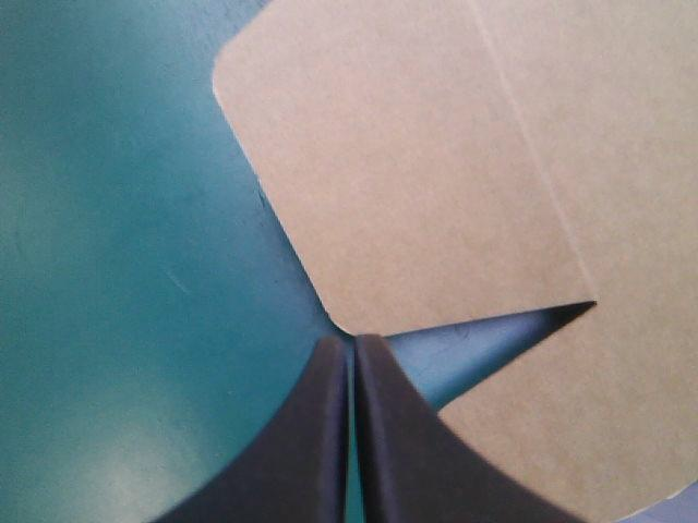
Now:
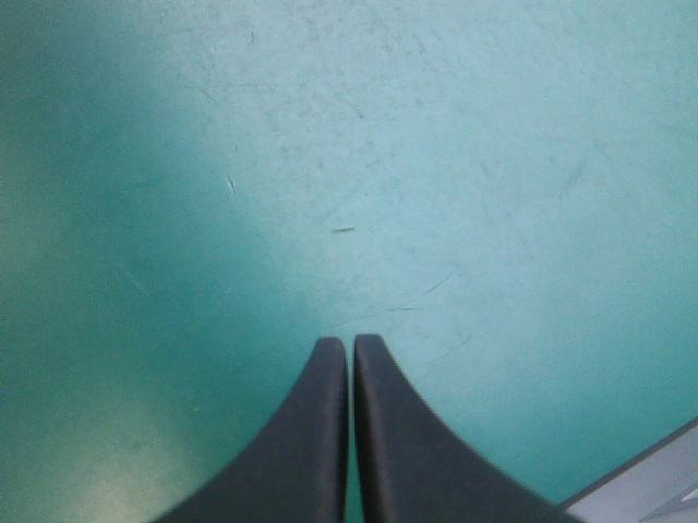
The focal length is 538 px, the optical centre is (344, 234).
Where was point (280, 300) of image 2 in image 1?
[303, 300]
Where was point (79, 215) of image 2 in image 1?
[127, 225]
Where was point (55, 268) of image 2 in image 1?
[108, 271]
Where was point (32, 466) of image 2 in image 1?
[91, 442]
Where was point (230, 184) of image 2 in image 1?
[258, 198]
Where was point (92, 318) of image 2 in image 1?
[140, 315]
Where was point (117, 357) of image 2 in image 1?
[162, 349]
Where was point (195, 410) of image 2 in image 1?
[230, 395]
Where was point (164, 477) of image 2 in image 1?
[204, 452]
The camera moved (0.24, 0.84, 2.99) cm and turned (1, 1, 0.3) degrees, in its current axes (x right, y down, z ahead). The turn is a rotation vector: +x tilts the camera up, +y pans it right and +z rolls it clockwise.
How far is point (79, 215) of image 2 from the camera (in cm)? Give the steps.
Same point in image 1: (127, 225)
Lens distortion: small
With the camera's turn undone = (127, 225) rotated by (-1, -1, -0.3) degrees = (116, 236)
Disparity in x = 116 − 79 = 37 px
Pixels from centre = 116 − 344 = -228 px
Depth = (focal length × move right − pixels from centre × move ahead) / disparity = (538 × 0.24 − (-228) × 2.99) / 37 = (129.12 − (-681.72)) / 37 = 810.84 / 37 = 21.9 cm
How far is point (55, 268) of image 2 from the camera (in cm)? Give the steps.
Same point in image 1: (108, 271)
Lens distortion: small
With the camera's turn undone = (108, 271) rotated by (-1, -1, -0.3) degrees = (97, 282)
Disparity in x = 97 − 55 = 42 px
Pixels from centre = 97 − 344 = -247 px
Depth = (focal length × move right − pixels from centre × move ahead) / disparity = (538 × 0.24 − (-247) × 2.99) / 42 = (129.12 − (-738.53)) / 42 = 867.65 / 42 = 20.7 cm
